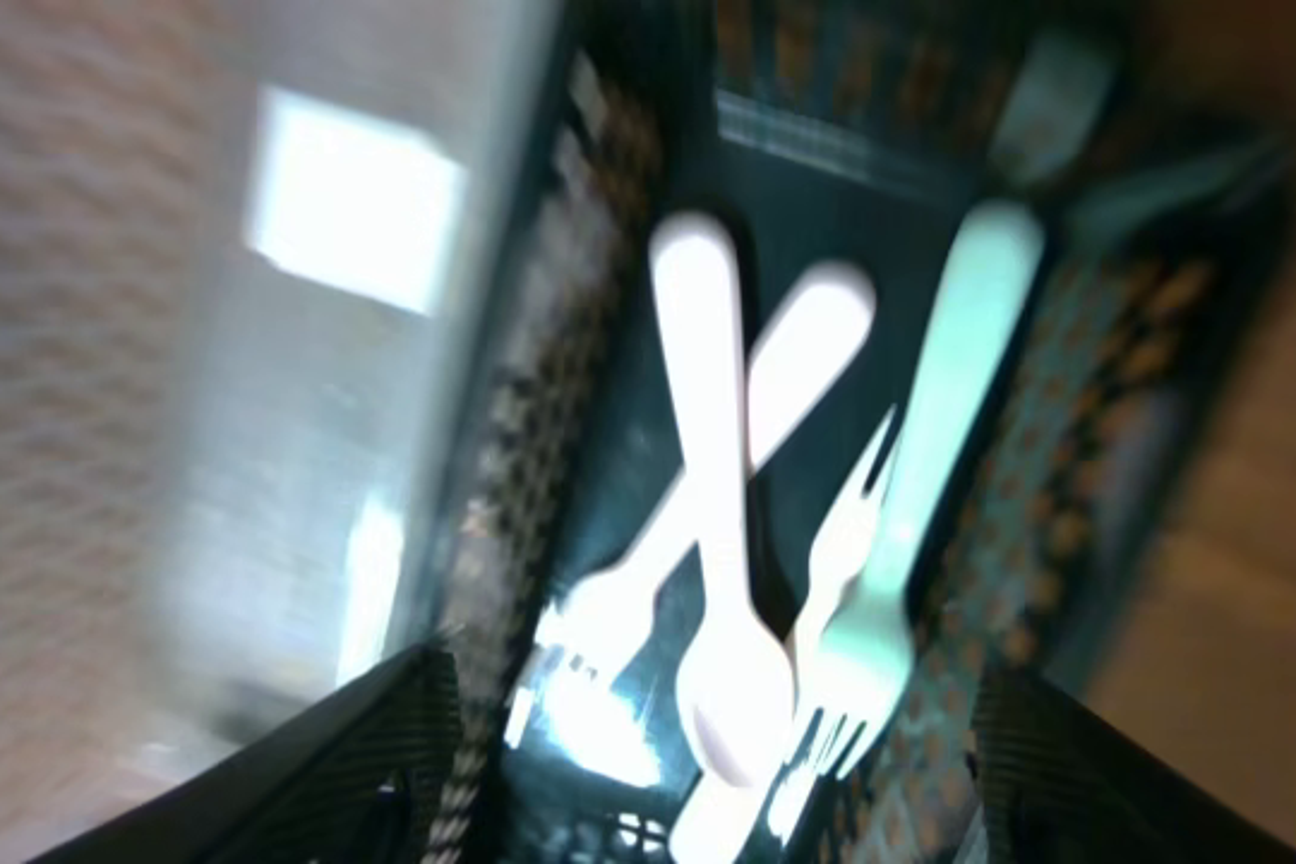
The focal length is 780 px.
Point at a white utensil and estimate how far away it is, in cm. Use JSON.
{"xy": [735, 670], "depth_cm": 22.7}
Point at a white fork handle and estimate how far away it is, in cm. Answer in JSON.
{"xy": [810, 339], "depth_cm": 21.5}
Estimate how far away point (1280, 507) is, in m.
0.223
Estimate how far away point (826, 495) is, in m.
0.227
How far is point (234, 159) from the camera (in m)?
0.230
